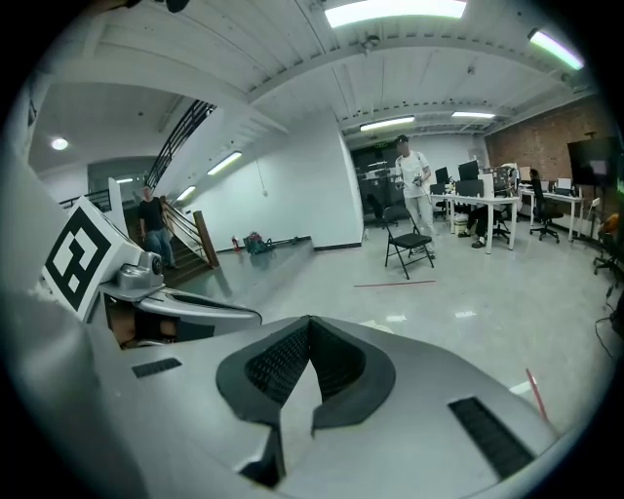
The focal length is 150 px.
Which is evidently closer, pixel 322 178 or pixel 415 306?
pixel 415 306

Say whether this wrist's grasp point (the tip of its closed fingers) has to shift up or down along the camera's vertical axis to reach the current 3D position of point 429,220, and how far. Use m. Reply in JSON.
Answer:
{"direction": "up", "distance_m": 0.411}

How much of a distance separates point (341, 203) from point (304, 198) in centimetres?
77.3

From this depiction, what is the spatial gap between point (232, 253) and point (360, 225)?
334.8 cm

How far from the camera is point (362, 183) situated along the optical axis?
4.651m

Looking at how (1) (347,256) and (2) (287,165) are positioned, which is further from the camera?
(2) (287,165)

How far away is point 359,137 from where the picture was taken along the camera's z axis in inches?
144.23

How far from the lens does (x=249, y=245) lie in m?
3.095

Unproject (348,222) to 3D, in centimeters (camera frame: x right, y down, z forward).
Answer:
(70.3, -48.6, 281.2)

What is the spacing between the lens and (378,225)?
412.4 cm

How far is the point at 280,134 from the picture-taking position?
8.777ft

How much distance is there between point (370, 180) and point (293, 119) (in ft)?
10.386

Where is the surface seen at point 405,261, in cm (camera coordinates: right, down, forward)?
(125.5, 19.3, 180.5)

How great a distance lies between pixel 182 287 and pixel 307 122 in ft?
12.657

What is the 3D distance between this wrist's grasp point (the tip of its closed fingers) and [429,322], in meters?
1.265

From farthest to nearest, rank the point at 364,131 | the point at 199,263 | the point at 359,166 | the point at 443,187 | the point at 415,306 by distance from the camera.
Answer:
the point at 359,166 → the point at 364,131 → the point at 199,263 → the point at 443,187 → the point at 415,306

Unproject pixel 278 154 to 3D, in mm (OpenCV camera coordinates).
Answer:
(-741, -2015, 2836)

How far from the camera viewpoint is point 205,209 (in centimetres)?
410.7

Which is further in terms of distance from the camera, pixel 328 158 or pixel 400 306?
pixel 328 158

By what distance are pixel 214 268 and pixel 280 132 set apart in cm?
323.0

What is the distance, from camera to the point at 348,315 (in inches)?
47.27

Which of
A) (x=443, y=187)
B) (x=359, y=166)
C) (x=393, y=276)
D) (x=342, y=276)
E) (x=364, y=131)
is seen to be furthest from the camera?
(x=359, y=166)

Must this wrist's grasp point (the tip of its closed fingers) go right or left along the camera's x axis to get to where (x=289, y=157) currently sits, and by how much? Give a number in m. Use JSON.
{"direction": "left", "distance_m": 0.486}

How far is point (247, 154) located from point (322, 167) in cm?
196.2

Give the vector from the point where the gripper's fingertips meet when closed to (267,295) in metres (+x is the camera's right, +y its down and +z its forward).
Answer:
(-0.554, 0.550, 1.637)

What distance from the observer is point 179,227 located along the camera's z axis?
3087 millimetres

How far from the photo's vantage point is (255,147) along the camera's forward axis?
115.78 inches
